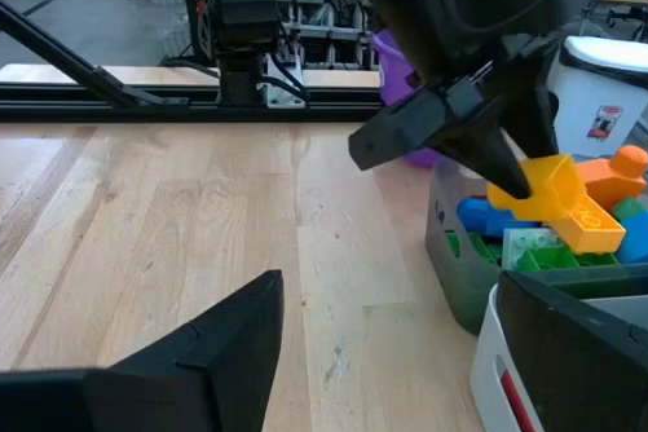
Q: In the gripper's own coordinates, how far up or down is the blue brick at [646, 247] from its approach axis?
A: down 2.5 in
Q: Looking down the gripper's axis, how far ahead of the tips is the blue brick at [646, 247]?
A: approx. 6.5 in
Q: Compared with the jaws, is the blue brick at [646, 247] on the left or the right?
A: right
